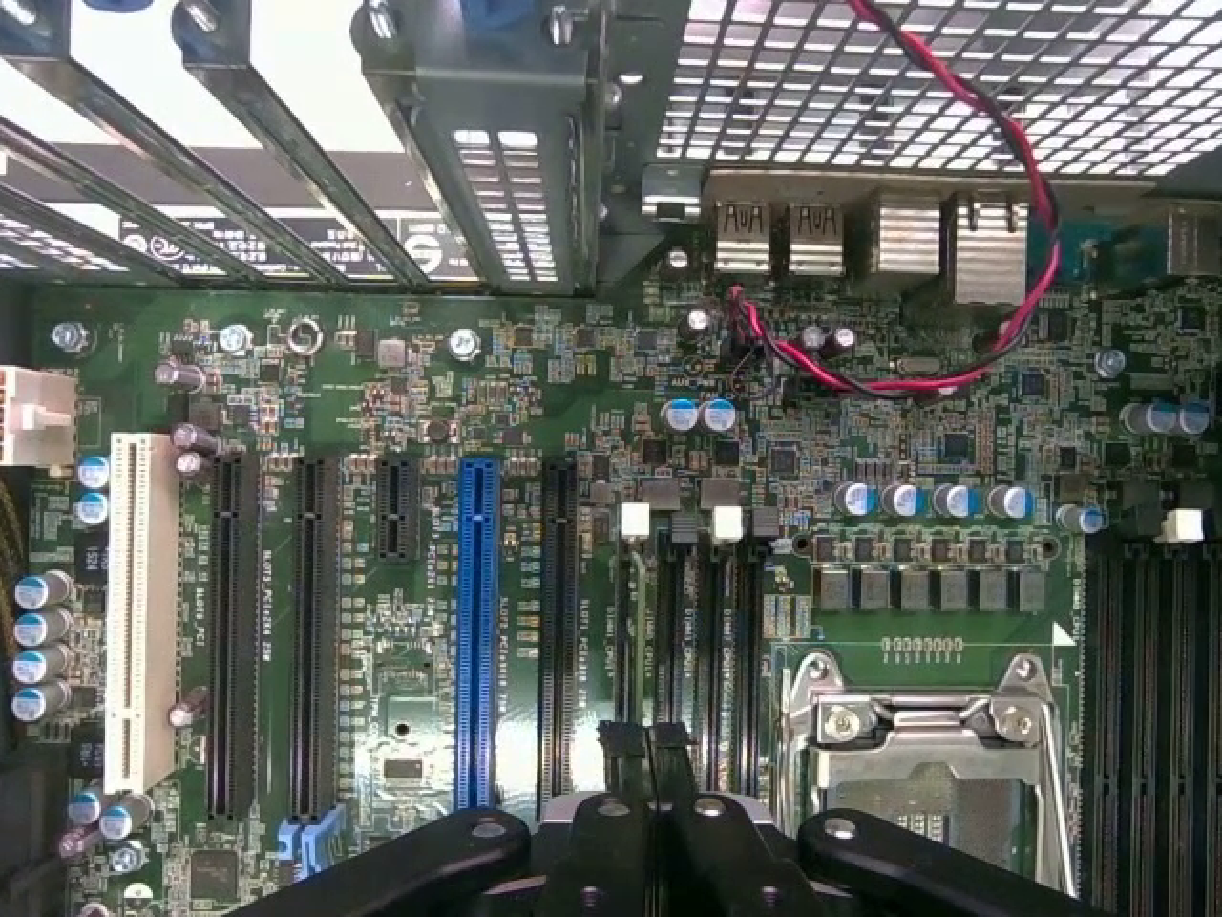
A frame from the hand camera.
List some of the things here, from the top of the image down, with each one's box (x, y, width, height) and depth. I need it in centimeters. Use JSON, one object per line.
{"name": "cylindrical capacitor", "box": [155, 359, 51, 35], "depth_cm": 18.7}
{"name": "cylindrical capacitor", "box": [699, 397, 38, 37], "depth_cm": 19.0}
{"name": "cylindrical capacitor", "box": [661, 399, 38, 35], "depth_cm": 19.1}
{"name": "cylindrical capacitor", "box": [1121, 401, 57, 35], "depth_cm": 19.6}
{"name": "white plastic connector", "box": [103, 434, 76, 359], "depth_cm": 18.1}
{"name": "black expansion slot", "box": [206, 455, 56, 365], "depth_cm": 19.1}
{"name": "blue expansion slot", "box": [454, 458, 46, 352], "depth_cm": 19.1}
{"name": "black memory slot", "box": [288, 458, 52, 365], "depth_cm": 19.1}
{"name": "black memory slot", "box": [538, 458, 42, 348], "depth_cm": 19.6}
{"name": "cylindrical capacitor", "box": [832, 481, 41, 37], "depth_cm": 19.4}
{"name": "cylindrical capacitor", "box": [932, 483, 40, 37], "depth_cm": 19.4}
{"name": "cylindrical capacitor", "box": [880, 483, 40, 35], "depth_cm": 19.3}
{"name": "cylindrical capacitor", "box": [985, 485, 46, 35], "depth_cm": 19.4}
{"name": "cylindrical capacitor", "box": [1056, 504, 51, 31], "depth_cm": 19.8}
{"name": "cylindrical capacitor", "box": [13, 569, 60, 42], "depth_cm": 18.8}
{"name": "cylindrical capacitor", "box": [13, 606, 60, 42], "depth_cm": 18.5}
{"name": "cylindrical capacitor", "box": [11, 644, 60, 42], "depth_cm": 18.5}
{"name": "cylindrical capacitor", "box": [11, 680, 60, 42], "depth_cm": 18.5}
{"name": "cylindrical capacitor", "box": [99, 793, 54, 48], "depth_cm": 18.7}

